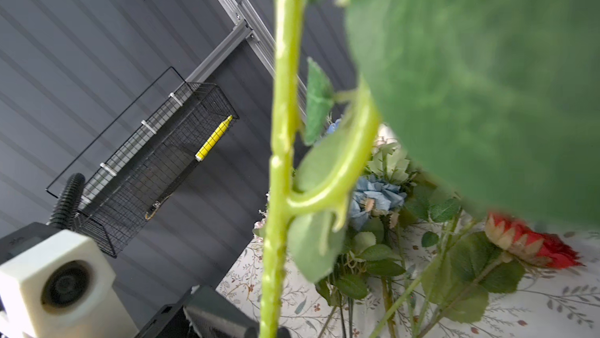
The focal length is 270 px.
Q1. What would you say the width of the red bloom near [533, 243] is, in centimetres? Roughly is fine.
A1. A grasp on the red bloom near [533, 243] requires a jaw opening of about 3 cm.

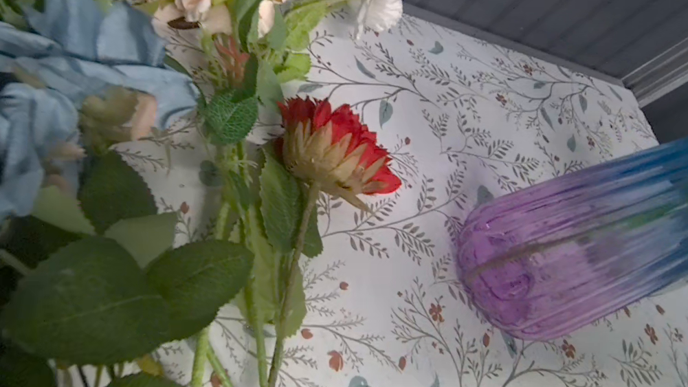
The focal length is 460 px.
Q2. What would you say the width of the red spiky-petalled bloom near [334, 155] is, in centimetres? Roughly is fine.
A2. A grasp on the red spiky-petalled bloom near [334, 155] requires a jaw opening of about 5 cm.

